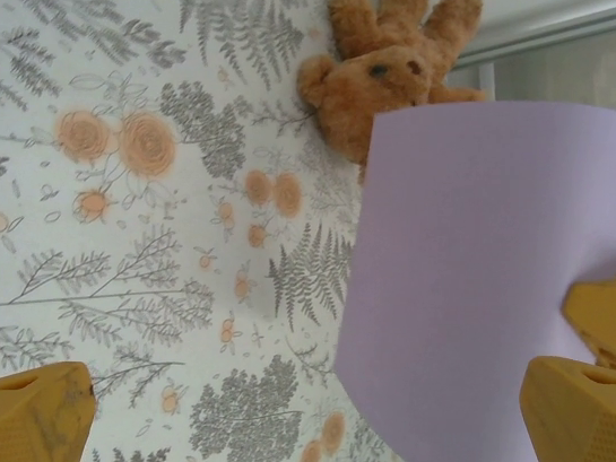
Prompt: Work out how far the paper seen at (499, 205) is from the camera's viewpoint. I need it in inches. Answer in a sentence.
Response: It's about 7.8 inches away.

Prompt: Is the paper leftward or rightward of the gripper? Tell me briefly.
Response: Right.

